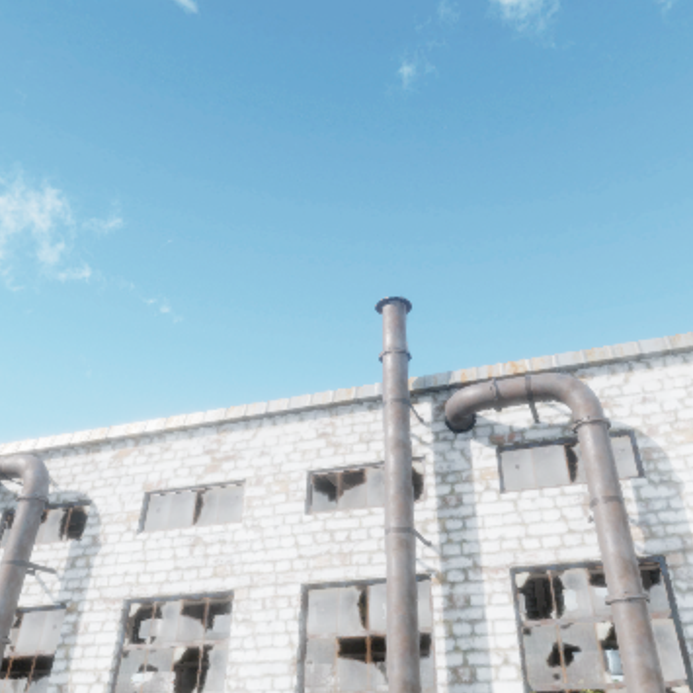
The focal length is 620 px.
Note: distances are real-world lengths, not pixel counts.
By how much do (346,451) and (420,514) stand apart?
2.40 metres

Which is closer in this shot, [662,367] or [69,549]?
[662,367]

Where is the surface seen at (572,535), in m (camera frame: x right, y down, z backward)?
(4.52, 3.76, -12.19)

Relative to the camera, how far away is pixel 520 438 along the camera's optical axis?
44.4 ft

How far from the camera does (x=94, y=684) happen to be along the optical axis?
1444cm

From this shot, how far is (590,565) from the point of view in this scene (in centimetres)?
1196

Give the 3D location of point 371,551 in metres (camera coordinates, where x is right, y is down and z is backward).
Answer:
(0.60, 4.41, -13.55)

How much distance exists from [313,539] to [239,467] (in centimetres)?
284

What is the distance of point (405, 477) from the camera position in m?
12.8

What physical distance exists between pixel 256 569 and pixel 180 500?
10241 mm

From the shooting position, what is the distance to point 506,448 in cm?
1364

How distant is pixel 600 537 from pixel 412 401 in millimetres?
5363

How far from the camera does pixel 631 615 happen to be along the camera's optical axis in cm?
1011

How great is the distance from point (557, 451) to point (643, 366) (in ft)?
22.0

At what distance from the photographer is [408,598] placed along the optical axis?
38.2ft

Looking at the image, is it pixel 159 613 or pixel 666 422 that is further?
pixel 159 613

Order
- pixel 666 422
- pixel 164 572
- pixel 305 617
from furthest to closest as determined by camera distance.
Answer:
pixel 164 572 > pixel 305 617 > pixel 666 422

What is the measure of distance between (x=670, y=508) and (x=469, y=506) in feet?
12.9

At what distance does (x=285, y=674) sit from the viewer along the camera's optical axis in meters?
13.0

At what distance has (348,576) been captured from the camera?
13.5 metres

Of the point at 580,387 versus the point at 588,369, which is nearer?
the point at 580,387

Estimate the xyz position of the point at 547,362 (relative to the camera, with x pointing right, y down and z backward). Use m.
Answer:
(4.60, 0.37, -13.88)

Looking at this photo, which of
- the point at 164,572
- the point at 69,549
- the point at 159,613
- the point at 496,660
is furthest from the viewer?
the point at 159,613
